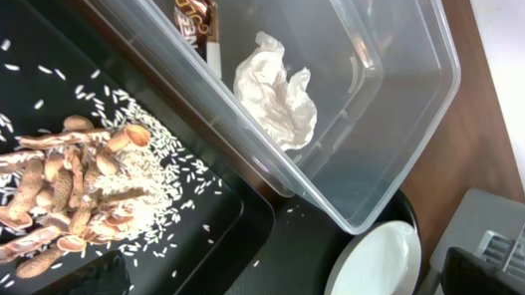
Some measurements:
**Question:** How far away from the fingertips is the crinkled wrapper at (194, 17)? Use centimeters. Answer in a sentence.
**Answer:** The gap from the gripper tips to the crinkled wrapper at (194, 17) is around 18.3 cm.

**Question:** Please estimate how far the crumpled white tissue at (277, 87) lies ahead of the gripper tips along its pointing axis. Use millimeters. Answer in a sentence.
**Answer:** The approach-axis offset between the TCP and the crumpled white tissue at (277, 87) is 178 mm.

